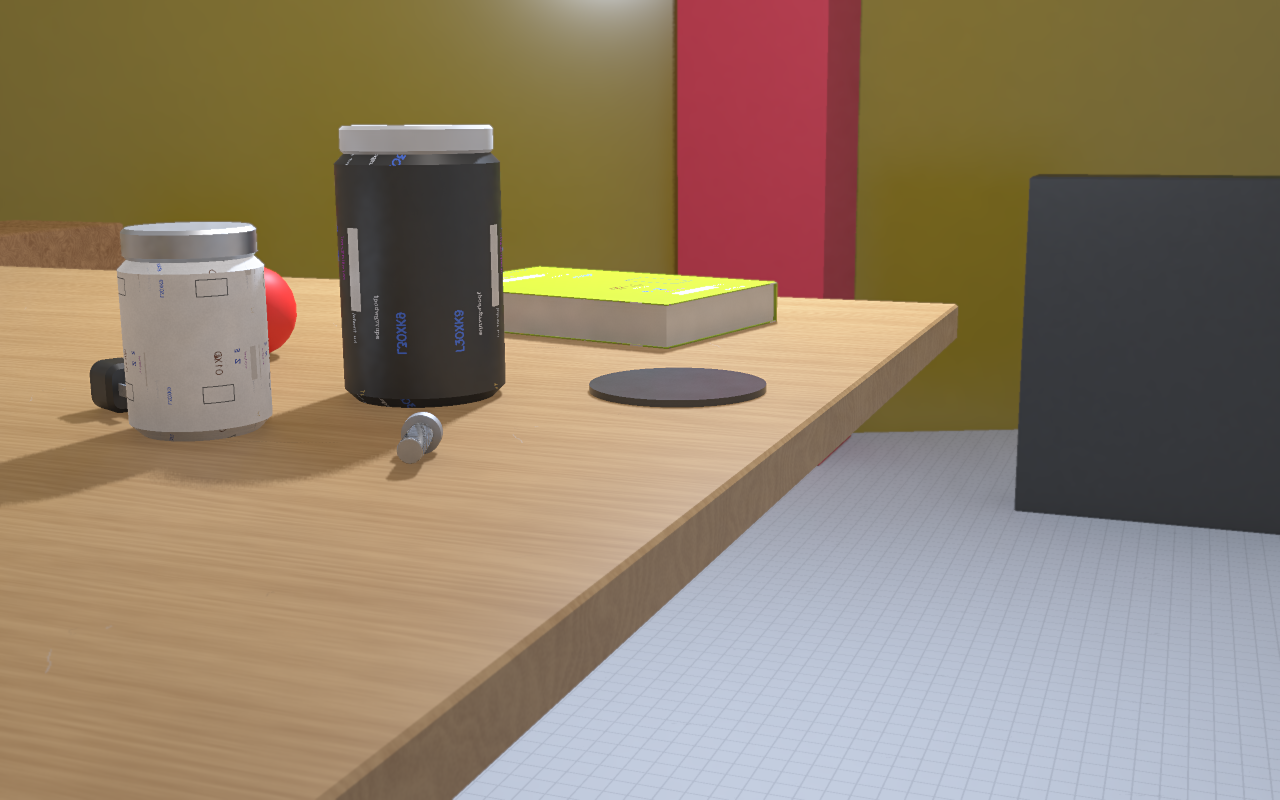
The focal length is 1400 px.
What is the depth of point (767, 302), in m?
1.06
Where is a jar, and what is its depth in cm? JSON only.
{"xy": [194, 330], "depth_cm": 66.3}
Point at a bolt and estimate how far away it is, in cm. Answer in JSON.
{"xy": [419, 437], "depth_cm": 62.0}
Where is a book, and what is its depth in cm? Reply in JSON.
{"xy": [632, 306], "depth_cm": 95.3}
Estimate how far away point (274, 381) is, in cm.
83.4
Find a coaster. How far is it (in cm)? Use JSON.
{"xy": [677, 387], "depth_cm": 78.5}
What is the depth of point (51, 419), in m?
0.73
